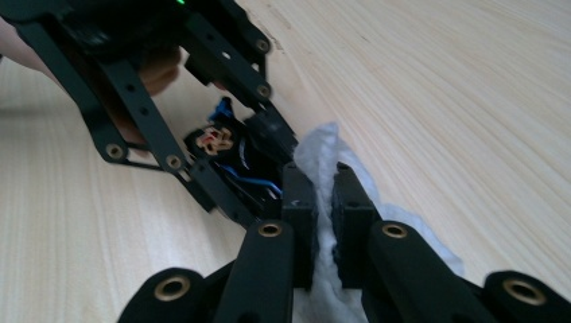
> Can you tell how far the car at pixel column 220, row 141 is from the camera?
0.140 meters
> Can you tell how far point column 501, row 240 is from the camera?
0.170 meters
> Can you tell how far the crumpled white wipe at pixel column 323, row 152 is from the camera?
0.091 meters
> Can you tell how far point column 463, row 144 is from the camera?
0.211 meters
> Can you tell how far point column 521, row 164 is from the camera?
0.198 meters
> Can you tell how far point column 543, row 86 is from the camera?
0.240 meters
